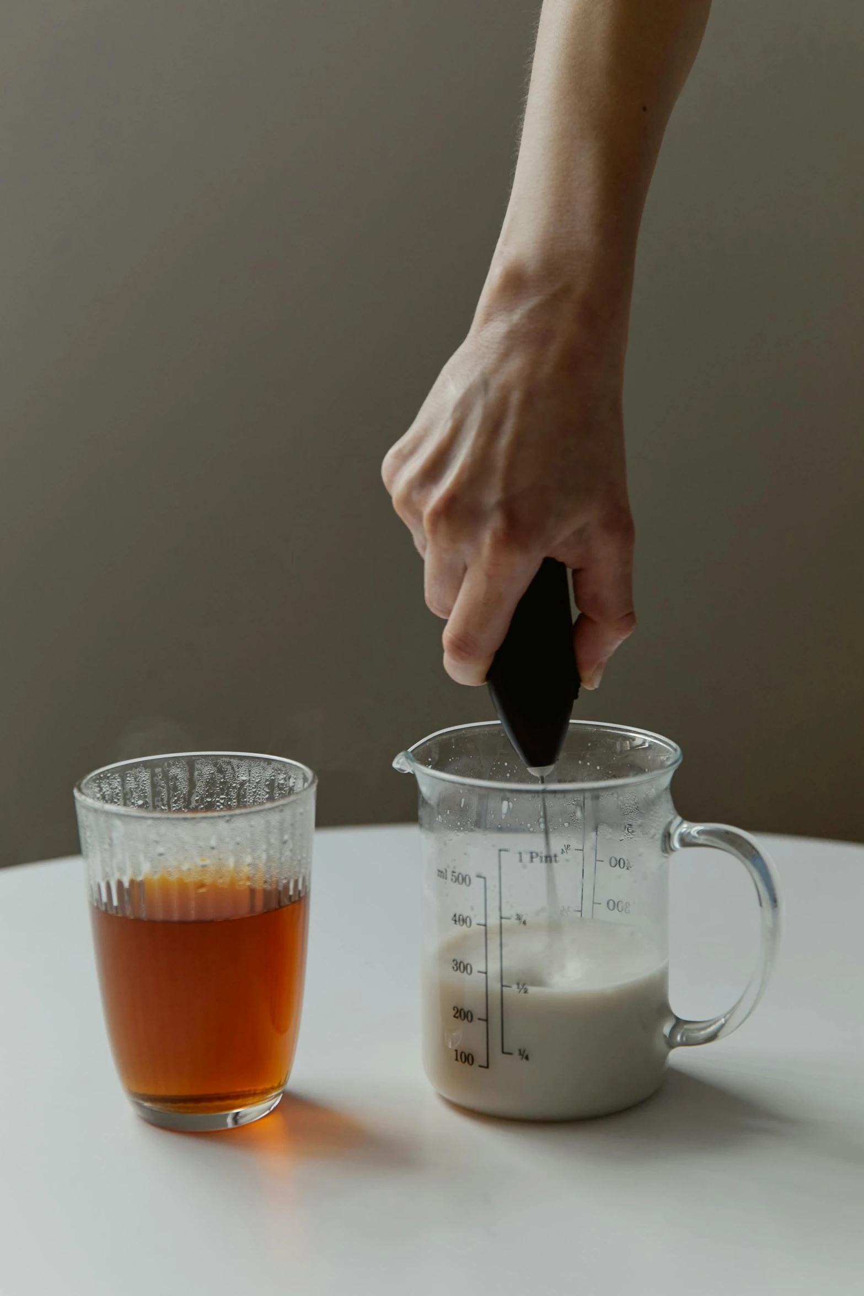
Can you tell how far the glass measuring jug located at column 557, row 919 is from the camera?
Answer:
709 millimetres.
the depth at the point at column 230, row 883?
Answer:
692 millimetres.
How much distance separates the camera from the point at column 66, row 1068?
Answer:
733 millimetres.
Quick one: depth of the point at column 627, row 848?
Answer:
709 millimetres.
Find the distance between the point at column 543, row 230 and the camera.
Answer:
737 millimetres.
